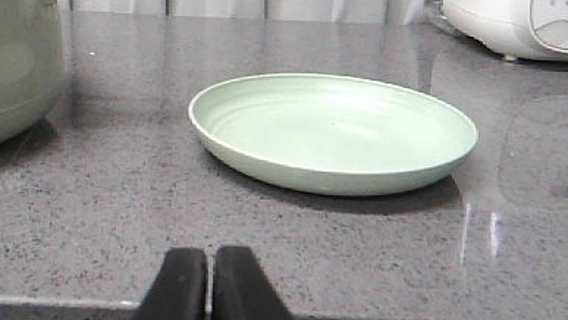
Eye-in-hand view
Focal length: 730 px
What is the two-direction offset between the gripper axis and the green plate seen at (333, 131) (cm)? right: 9.3 and down: 12.7
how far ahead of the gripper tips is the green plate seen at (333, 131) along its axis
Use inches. 15.4
